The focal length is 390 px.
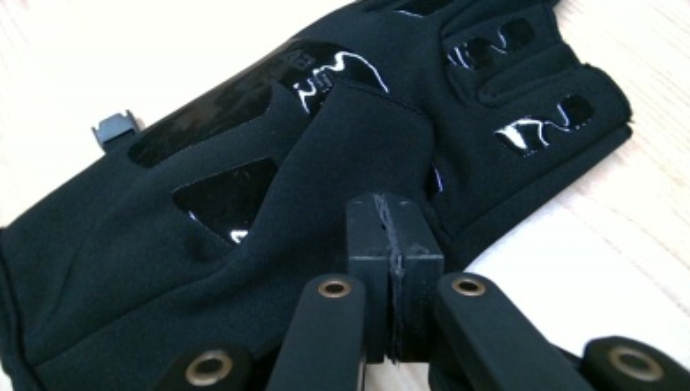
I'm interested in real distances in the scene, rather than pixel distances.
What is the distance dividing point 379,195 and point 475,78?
0.057m

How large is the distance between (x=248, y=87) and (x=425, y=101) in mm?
52

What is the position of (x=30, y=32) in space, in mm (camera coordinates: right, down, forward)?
(-123, -64, 150)

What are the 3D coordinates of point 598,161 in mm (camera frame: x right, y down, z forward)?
(80, -11, 120)

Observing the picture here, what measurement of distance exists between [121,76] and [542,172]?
0.488 ft

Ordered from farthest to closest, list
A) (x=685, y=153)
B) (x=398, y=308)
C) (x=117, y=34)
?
1. (x=117, y=34)
2. (x=685, y=153)
3. (x=398, y=308)

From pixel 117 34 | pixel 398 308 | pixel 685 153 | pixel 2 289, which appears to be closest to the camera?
pixel 398 308

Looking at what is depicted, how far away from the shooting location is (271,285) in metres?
0.088

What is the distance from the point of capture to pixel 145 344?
84 mm

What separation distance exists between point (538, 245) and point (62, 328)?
0.127 metres

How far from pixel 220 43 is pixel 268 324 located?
110 millimetres

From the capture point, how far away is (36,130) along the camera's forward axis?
5.25 inches

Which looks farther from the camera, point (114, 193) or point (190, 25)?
point (190, 25)

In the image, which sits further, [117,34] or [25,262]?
[117,34]

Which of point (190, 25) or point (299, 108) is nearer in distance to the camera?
point (299, 108)

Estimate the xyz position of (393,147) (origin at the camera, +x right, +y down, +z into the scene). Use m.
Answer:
(0.012, -0.012, 0.095)

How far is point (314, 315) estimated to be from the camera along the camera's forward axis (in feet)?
0.198

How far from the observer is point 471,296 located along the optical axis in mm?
65

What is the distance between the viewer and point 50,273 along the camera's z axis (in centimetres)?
10.6

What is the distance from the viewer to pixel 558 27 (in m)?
0.135

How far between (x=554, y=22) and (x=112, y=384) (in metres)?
0.169

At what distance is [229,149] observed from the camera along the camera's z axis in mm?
110

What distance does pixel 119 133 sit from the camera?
127 millimetres
